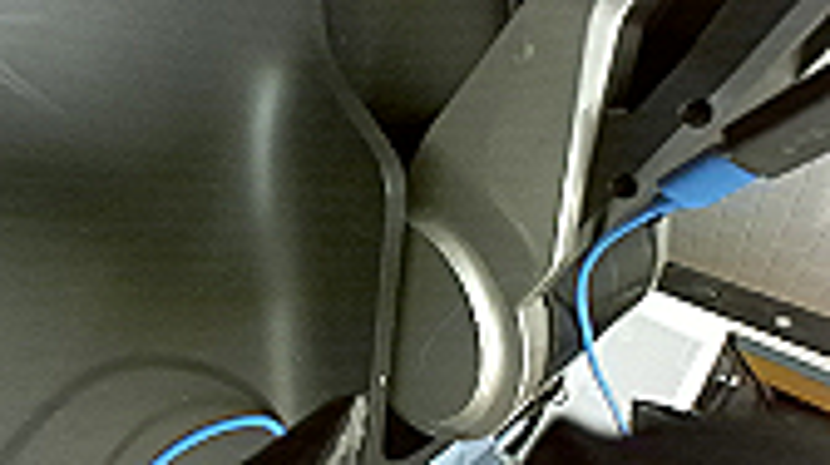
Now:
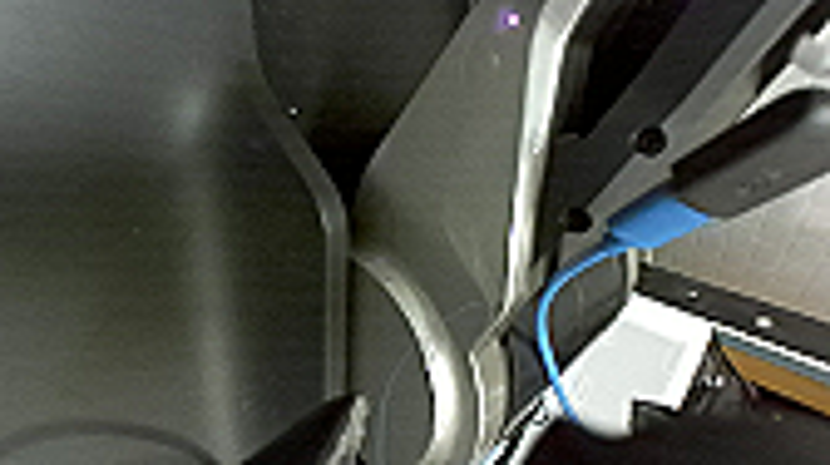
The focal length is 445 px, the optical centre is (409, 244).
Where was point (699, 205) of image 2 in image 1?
[748, 165]
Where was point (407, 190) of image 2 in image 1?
[463, 158]
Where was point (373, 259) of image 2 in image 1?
[427, 224]
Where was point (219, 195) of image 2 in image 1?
[289, 160]
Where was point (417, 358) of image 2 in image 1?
[466, 313]
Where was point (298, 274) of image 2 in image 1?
[359, 234]
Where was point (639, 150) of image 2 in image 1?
[686, 121]
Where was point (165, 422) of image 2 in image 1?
[232, 368]
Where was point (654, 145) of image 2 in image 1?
[699, 117]
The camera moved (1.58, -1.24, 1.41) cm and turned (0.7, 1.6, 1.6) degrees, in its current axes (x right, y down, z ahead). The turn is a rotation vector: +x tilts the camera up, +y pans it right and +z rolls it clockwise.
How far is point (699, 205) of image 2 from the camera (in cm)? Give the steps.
Match in image 1: (748, 165)
Lens distortion: small
Without the rotation = (748, 165) rotated by (-0.7, -1.6, -1.6) degrees = (726, 163)
Parallax in y = 163 - 205 = -42 px
Pixels from centre = 163 - 244 = -81 px
Depth = (focal length × move down - pixels from centre × move ahead) / parallax = (445 × (-1.24) - (-81) × 1.41) / (-42) = (-551.8 - (-114.21)) / (-42) = -437.59 / (-42) = 10.4 cm
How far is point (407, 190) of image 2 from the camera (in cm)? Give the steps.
Match in image 1: (463, 158)
Lens distortion: small
Without the rotation = (463, 158) rotated by (-0.7, -1.6, -1.6) degrees = (448, 163)
Parallax in x = 448 - 407 = 41 px
Pixels from centre = 448 - 409 = 39 px
Depth = (focal length × move right - pixels from centre × move ahead) / parallax = (445 × 1.58 - 39 × 1.41) / 41 = (703.1 - 54.99) / 41 = 648.11 / 41 = 15.8 cm
